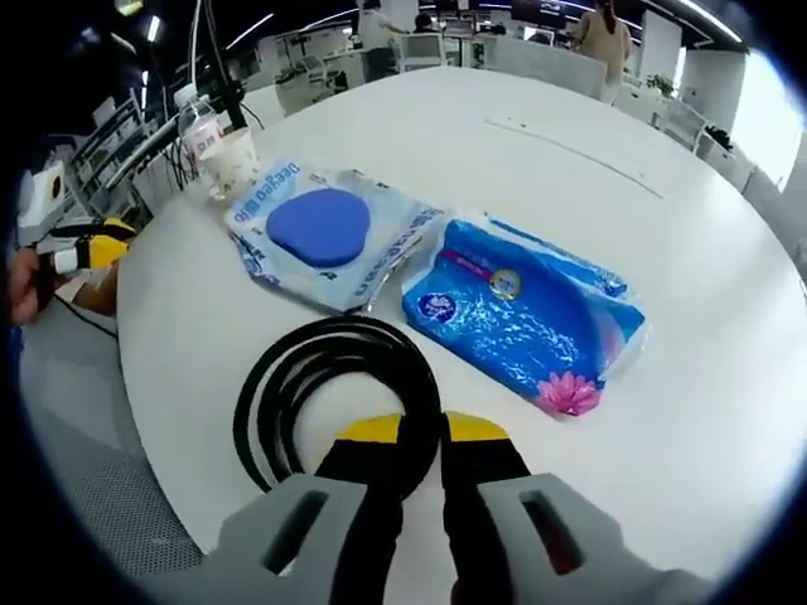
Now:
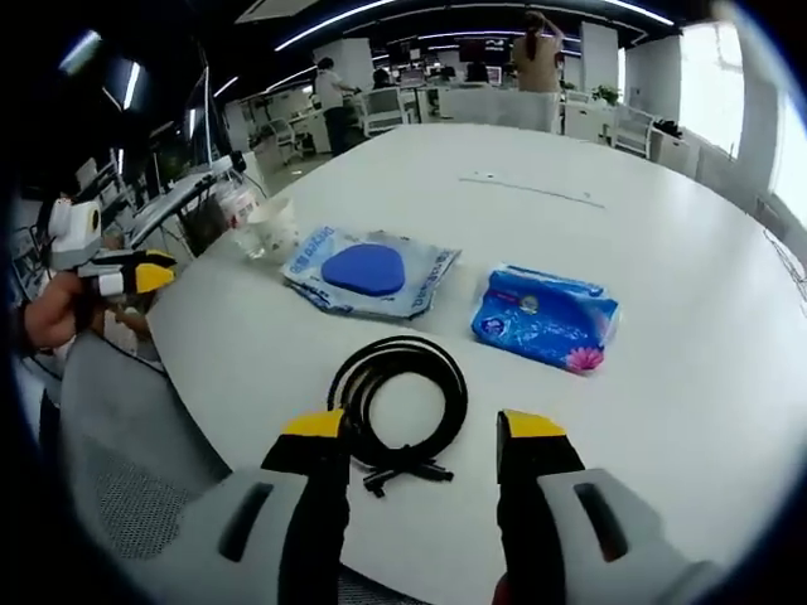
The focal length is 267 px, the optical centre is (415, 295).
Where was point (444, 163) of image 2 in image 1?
[469, 105]
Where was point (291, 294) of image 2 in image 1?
[233, 248]
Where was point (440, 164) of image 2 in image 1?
[464, 105]
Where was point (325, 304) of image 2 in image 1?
[256, 269]
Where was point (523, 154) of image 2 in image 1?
[568, 114]
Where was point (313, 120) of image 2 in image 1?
[348, 59]
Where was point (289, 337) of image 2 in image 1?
[212, 308]
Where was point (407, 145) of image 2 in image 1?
[433, 85]
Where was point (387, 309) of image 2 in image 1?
[319, 293]
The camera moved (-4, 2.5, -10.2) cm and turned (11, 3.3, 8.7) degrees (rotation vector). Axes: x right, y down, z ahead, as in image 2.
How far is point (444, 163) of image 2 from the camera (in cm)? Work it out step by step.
Match in image 1: (469, 105)
Lens distortion: too large to triangulate
Estimated depth ≈ 56.3 cm
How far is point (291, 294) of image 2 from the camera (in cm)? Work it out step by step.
Match in image 1: (233, 248)
Lens distortion: too large to triangulate
Estimated depth ≈ 30.9 cm
